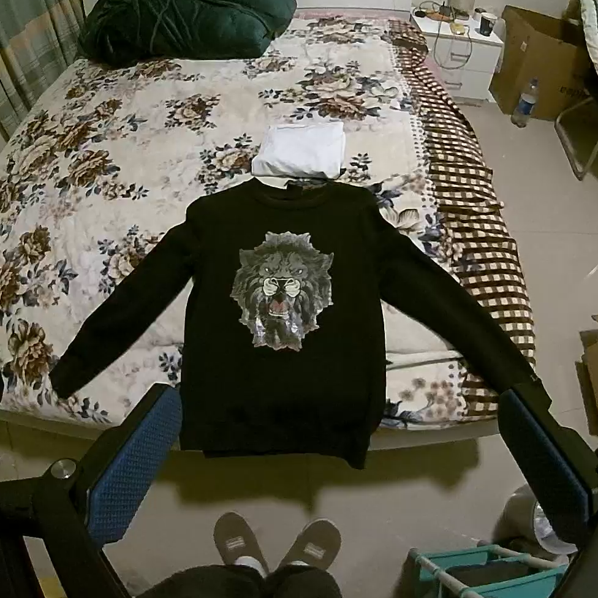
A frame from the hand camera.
Is the folded white garment seen at (306, 147) too wide for the robot's fingers, which open to 60 centimeters? Reply YES or NO. -> NO
Ignoring left and right, is the folded white garment seen at (306, 147) up or down from the black sweater seen at (282, 316) in the picture? -> Up
